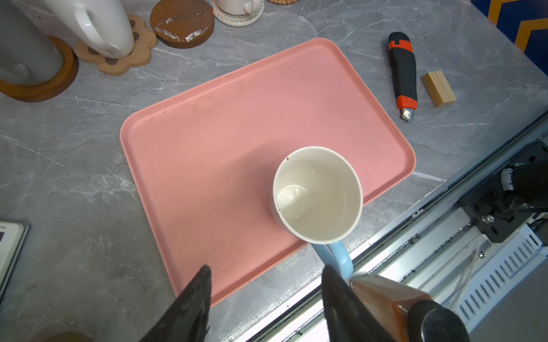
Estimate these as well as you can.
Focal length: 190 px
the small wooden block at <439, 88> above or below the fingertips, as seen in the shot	above
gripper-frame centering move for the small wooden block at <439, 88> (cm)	right by 30.3 and up by 5.3
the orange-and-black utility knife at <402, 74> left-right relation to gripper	right
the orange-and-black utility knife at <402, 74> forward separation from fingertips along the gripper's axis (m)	0.302
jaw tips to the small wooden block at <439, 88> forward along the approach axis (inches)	11.4
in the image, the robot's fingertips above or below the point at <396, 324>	above
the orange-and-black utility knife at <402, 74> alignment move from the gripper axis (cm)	right by 24.1 and up by 7.3
